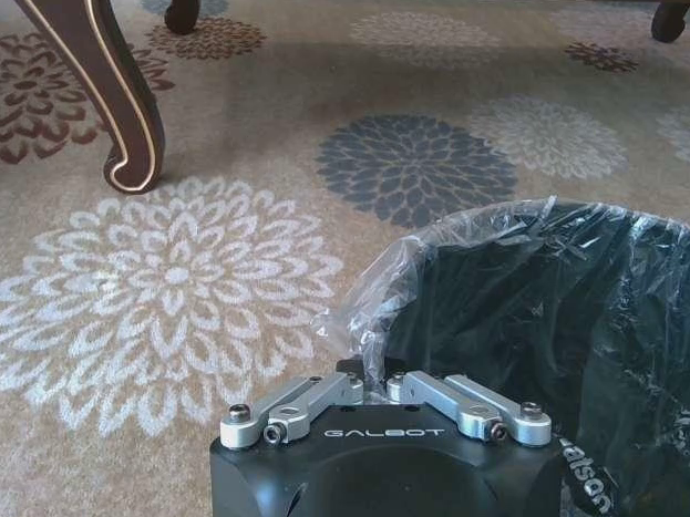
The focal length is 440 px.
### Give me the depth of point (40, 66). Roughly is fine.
about 988 mm

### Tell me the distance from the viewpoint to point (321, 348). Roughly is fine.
about 540 mm

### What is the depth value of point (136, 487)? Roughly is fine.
about 414 mm

